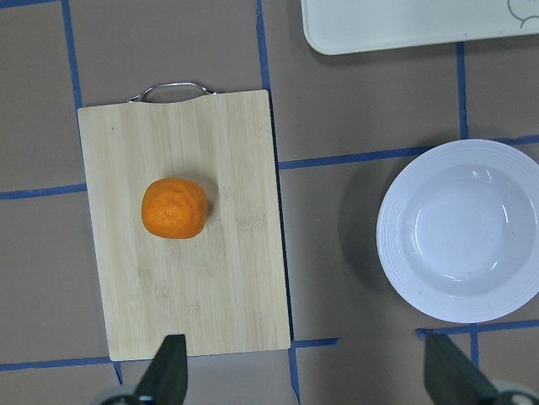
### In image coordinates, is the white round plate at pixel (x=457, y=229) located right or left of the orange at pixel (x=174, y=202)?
right

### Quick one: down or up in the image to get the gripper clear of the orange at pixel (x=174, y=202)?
down

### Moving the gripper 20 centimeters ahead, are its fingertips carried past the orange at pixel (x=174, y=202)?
no

